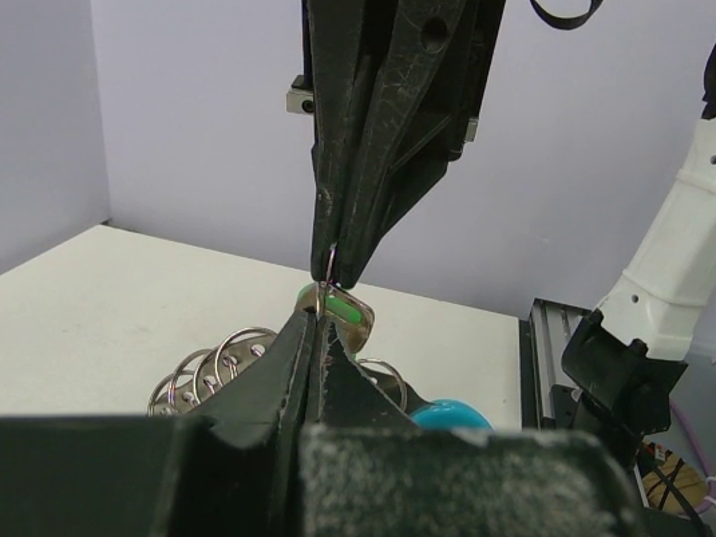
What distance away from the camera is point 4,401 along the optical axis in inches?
19.78

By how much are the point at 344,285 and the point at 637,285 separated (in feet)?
1.184

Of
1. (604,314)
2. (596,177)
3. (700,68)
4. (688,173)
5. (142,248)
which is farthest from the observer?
(142,248)

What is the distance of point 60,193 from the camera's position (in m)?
0.798

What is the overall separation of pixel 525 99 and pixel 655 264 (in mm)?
340

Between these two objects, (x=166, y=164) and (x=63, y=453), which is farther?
(x=166, y=164)

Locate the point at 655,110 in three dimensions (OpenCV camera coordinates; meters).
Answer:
(0.368, -0.196, 0.663)

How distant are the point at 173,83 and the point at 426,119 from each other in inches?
28.74

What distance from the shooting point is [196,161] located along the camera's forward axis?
2.780ft

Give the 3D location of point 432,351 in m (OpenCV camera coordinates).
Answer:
(0.094, 0.104, 0.669)

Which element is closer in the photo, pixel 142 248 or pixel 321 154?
pixel 321 154

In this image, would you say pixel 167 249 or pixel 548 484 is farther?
pixel 167 249

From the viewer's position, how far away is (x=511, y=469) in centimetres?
3.2

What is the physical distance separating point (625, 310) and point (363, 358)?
29.2 centimetres

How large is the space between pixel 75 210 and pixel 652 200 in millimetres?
862

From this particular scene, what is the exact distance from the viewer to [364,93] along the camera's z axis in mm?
167

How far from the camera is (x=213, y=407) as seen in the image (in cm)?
8.1

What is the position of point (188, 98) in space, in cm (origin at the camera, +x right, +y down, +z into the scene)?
(-26.6, -26.5, 80.6)

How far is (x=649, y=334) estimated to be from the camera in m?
0.431

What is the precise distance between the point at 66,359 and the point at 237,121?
0.425 metres

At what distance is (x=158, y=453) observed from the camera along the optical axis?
1.29 inches

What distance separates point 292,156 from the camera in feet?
2.635

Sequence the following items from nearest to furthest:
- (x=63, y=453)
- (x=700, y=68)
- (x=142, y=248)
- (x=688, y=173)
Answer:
1. (x=63, y=453)
2. (x=688, y=173)
3. (x=700, y=68)
4. (x=142, y=248)
